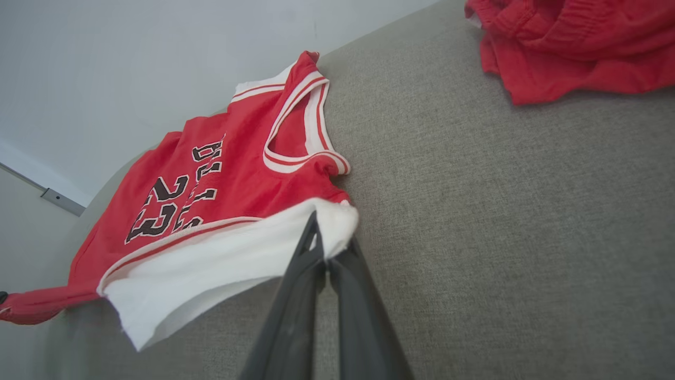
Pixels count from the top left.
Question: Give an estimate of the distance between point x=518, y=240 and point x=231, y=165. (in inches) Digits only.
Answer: 9.6

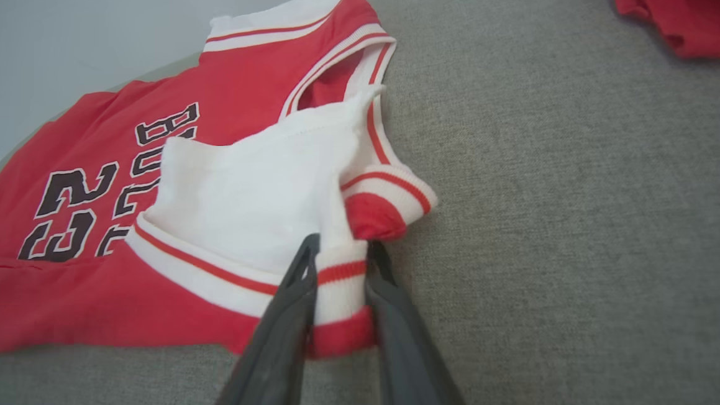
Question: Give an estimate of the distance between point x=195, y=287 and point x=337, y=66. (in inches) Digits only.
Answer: 6.0

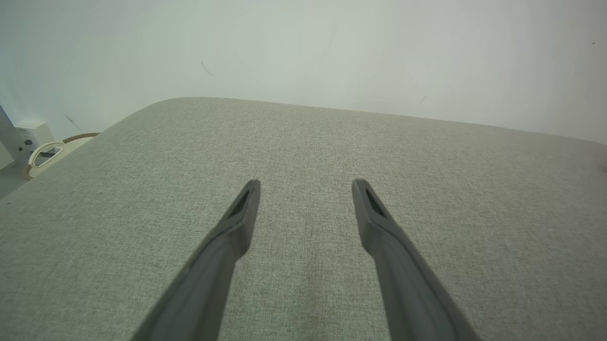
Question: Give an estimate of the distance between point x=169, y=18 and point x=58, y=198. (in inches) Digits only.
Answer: 18.3

